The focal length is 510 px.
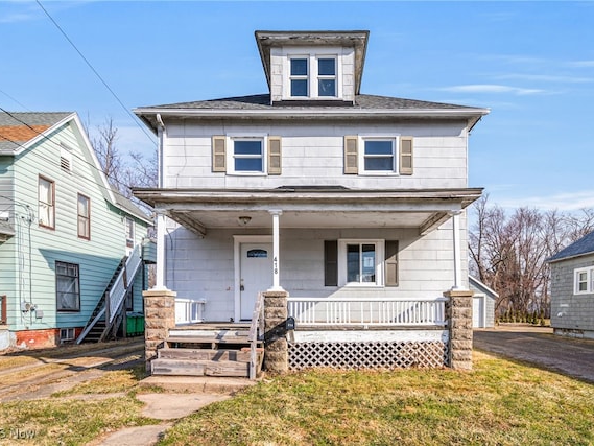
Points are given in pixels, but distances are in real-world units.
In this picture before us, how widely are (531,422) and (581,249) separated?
1590 centimetres

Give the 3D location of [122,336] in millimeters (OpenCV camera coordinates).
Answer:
(-6470, 4226, 19188)

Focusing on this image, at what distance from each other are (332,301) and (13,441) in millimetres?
5992

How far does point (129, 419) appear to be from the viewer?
647cm

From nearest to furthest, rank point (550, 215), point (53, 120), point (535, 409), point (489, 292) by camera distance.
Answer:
1. point (535, 409)
2. point (53, 120)
3. point (489, 292)
4. point (550, 215)

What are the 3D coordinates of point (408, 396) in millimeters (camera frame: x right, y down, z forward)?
(1694, 2626, 7706)

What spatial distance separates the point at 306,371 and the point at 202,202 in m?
3.87

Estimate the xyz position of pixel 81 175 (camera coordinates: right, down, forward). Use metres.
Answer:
(-7.61, -1.67, 18.33)

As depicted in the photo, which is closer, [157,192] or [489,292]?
[157,192]

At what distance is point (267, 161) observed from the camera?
41.3 feet

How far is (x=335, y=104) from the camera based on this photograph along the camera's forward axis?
13.1 metres

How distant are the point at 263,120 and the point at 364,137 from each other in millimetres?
2547

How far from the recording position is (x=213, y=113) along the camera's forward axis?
12.4 meters

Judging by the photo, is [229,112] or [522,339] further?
[522,339]

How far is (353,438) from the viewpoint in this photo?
19.1 feet

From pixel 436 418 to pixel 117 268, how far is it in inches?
665

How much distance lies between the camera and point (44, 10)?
10.3 m

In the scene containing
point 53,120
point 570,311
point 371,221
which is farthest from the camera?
point 570,311

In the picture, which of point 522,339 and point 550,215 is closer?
point 522,339

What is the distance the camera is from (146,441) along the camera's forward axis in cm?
567

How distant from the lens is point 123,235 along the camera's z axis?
2195cm

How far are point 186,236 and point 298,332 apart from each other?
4.17m

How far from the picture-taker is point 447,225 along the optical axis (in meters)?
12.7
